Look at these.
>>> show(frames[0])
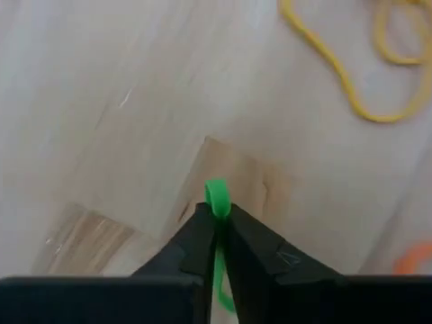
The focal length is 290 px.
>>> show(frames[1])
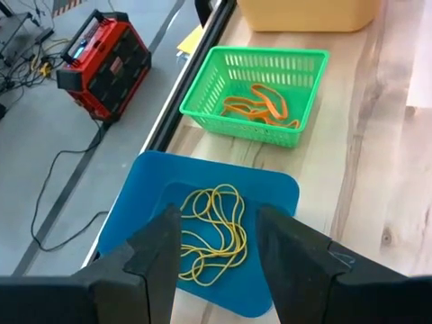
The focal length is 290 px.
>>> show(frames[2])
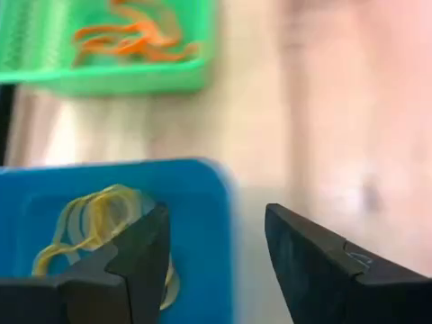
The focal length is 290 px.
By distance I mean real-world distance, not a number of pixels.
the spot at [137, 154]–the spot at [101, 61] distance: 8.3 centimetres
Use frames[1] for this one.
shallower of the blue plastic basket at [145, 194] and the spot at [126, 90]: the blue plastic basket at [145, 194]
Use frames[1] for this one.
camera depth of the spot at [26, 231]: 152.1 centimetres
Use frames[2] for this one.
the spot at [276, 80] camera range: 20.7 centimetres
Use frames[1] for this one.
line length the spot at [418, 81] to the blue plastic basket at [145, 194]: 34.3 centimetres
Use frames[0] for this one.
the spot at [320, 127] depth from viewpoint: 12.4 centimetres
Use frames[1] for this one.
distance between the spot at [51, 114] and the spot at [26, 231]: 83.4 centimetres
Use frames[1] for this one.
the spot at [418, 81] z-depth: 35.0 centimetres
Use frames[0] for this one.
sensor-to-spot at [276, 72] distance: 11.9 centimetres
